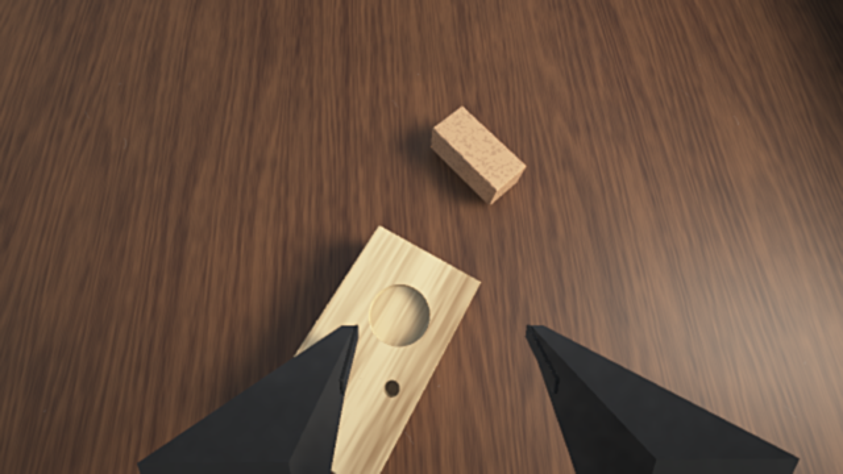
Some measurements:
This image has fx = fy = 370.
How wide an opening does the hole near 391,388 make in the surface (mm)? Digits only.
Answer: 11
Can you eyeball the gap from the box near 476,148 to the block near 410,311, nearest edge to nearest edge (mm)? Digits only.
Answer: 81
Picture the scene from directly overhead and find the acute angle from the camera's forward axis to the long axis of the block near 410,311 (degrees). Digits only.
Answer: 26
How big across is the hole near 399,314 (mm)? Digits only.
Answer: 45
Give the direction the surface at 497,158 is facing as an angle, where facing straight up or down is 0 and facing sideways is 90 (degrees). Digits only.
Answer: 0
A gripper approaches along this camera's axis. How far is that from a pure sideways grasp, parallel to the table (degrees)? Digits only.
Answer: 72
